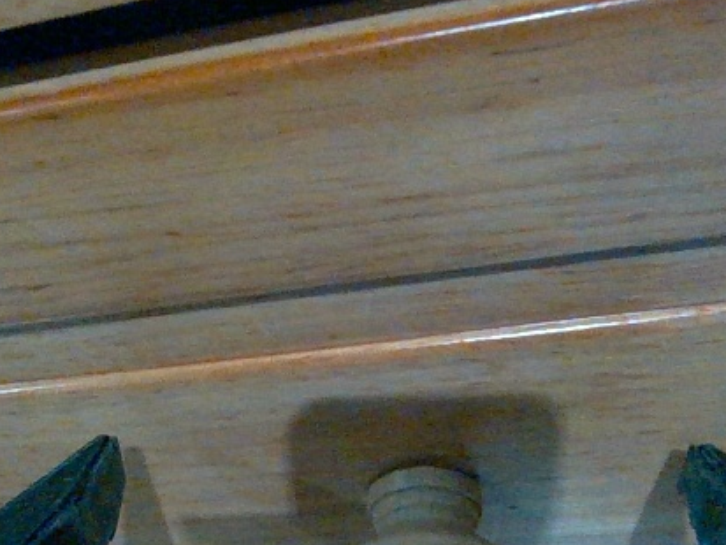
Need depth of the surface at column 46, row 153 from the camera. ~0.074 meters
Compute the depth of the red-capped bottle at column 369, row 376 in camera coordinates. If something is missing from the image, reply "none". none
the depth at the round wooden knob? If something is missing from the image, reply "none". ~0.098 meters
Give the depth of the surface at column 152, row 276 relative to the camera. ~0.085 meters
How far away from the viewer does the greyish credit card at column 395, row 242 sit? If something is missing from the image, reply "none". none
